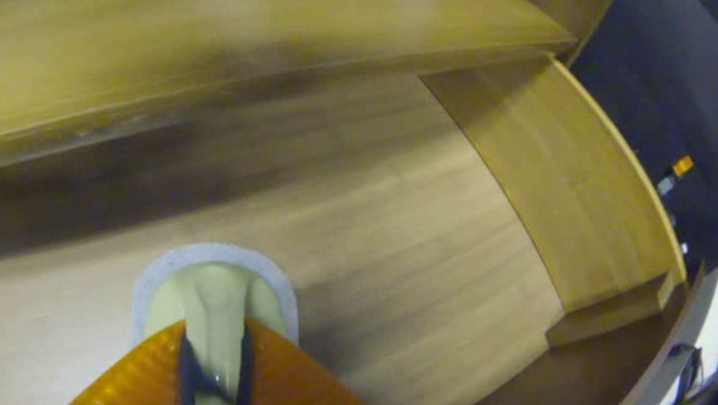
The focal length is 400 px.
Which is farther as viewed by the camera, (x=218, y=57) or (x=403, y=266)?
(x=403, y=266)

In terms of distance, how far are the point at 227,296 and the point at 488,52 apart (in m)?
0.163

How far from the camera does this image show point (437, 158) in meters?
0.270

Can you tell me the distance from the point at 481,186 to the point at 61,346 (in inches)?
10.63

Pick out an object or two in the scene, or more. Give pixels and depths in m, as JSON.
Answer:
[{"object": "drawer", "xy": [478, 258], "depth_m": 0.237}, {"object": "countertop", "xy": [163, 40], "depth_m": 0.105}, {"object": "pale spoon-shaped scoop", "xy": [218, 303], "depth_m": 0.132}]

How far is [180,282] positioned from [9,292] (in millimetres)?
98

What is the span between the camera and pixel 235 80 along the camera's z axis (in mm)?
104

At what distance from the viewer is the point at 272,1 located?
0.134 m

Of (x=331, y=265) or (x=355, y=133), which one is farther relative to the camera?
(x=355, y=133)

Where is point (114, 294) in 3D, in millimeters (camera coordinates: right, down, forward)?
(-109, 52, 155)

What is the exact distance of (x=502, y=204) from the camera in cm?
26.8

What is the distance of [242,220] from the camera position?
19.9 cm

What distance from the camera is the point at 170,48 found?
0.341ft

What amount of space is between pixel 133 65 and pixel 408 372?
195 millimetres

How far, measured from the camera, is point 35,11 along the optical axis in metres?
0.095

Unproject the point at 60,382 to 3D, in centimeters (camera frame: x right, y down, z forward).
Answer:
(-12.2, 9.8, 12.3)

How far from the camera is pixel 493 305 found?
224mm
